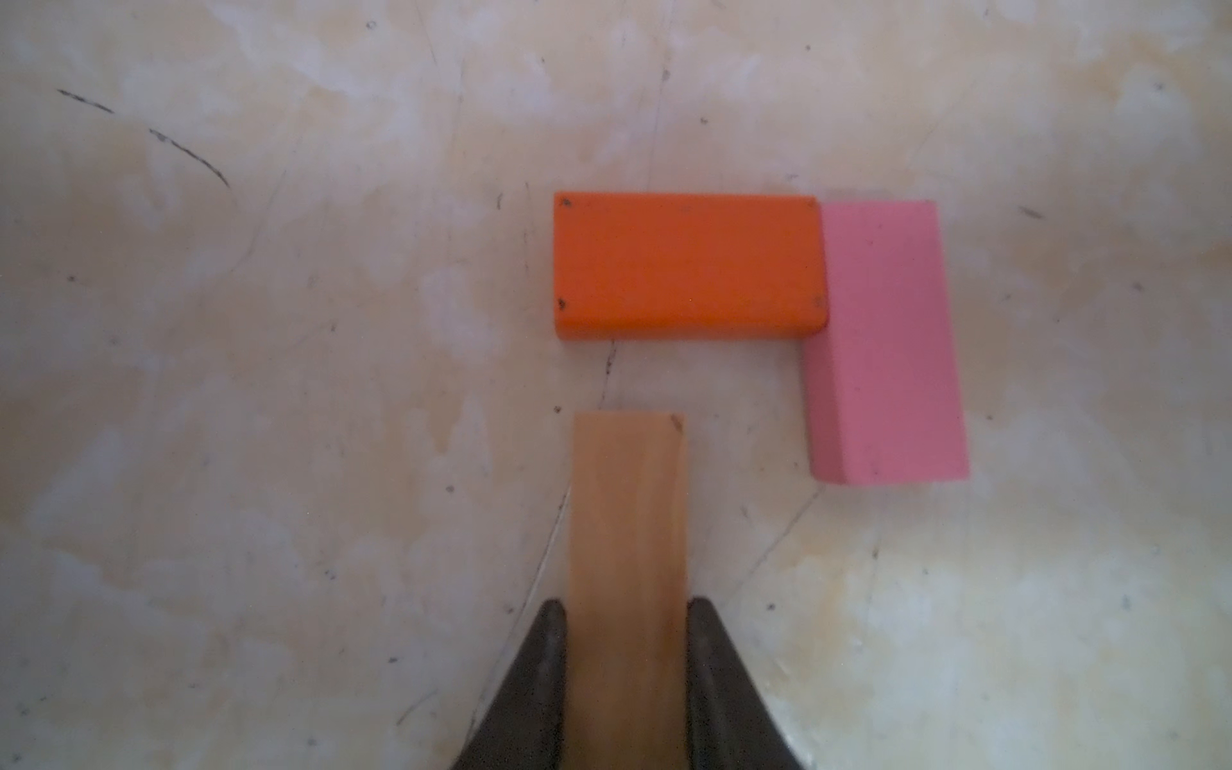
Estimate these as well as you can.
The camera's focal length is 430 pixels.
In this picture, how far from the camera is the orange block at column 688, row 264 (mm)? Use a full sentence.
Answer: The orange block at column 688, row 264 sits 95 mm from the camera.
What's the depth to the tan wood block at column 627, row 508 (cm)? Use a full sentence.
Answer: The z-distance from the camera to the tan wood block at column 627, row 508 is 9.0 cm.
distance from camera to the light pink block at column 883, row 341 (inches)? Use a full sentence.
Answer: From the viewpoint of this photo, the light pink block at column 883, row 341 is 3.8 in away.
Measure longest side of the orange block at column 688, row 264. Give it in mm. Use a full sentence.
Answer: The longest measurement of the orange block at column 688, row 264 is around 60 mm.
